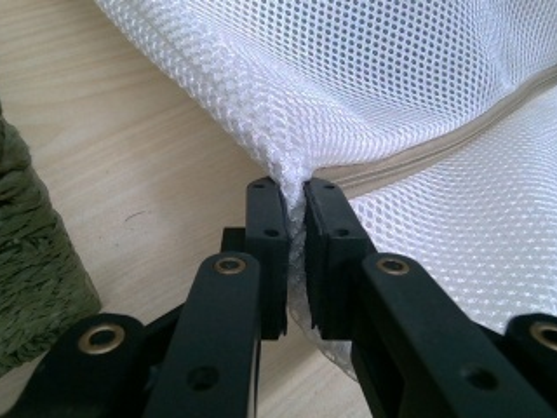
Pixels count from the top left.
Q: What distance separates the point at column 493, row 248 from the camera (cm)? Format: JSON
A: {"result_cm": 17.6}
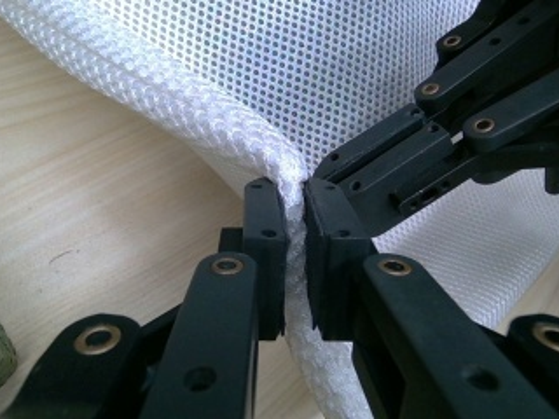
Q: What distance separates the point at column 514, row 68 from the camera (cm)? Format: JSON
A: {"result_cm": 12.0}
